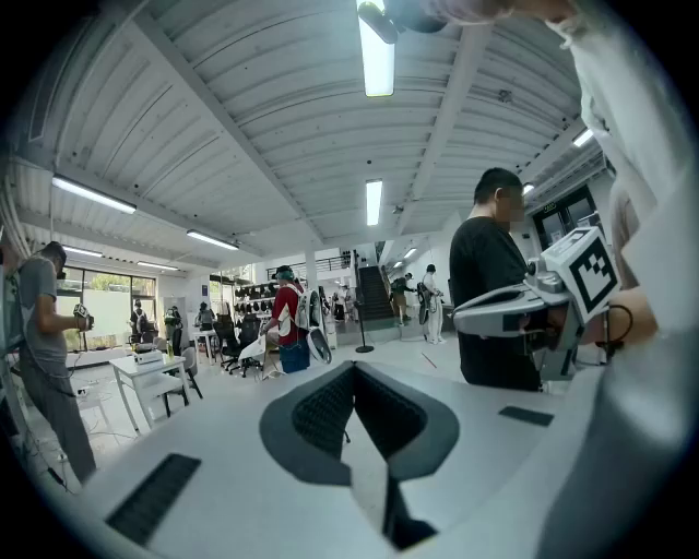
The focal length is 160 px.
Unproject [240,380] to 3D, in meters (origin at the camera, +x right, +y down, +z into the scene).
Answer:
(-1.859, 1.720, 2.266)

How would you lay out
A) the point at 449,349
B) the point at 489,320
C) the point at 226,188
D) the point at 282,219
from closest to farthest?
the point at 489,320
the point at 226,188
the point at 449,349
the point at 282,219

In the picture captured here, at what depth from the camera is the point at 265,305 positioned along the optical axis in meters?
3.850

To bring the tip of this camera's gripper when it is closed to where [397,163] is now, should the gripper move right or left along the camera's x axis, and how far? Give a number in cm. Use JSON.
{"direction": "right", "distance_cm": 62.7}

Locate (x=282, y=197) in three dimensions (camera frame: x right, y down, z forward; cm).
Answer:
(-92.4, -115.6, 204.0)

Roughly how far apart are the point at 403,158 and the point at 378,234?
2410 millimetres

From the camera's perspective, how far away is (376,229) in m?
4.166

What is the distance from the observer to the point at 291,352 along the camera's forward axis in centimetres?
165.3

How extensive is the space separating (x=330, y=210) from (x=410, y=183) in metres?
1.487

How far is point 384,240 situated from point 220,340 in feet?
14.682

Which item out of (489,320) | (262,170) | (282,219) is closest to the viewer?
(489,320)

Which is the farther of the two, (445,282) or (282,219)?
(445,282)

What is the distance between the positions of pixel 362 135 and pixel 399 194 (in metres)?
1.420

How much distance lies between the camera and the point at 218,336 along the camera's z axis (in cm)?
272.3

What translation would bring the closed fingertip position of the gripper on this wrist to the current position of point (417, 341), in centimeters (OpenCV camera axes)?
(154.2, 132.5, 333.6)

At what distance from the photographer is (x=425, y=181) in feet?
6.597

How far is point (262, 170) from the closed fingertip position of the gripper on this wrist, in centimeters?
215.6

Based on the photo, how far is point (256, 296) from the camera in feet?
12.775

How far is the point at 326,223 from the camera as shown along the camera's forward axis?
3439mm

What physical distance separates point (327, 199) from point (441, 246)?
3.305 meters

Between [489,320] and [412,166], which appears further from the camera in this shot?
[412,166]

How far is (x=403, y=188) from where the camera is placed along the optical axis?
2445mm

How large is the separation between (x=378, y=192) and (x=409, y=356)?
2.712m

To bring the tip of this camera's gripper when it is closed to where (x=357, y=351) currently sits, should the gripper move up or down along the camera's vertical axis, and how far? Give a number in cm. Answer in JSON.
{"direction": "down", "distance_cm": 149.3}

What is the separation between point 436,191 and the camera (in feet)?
8.368

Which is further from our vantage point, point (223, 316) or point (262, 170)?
point (223, 316)

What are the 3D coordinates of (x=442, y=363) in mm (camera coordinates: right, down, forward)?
(1442, 1276, 2183)
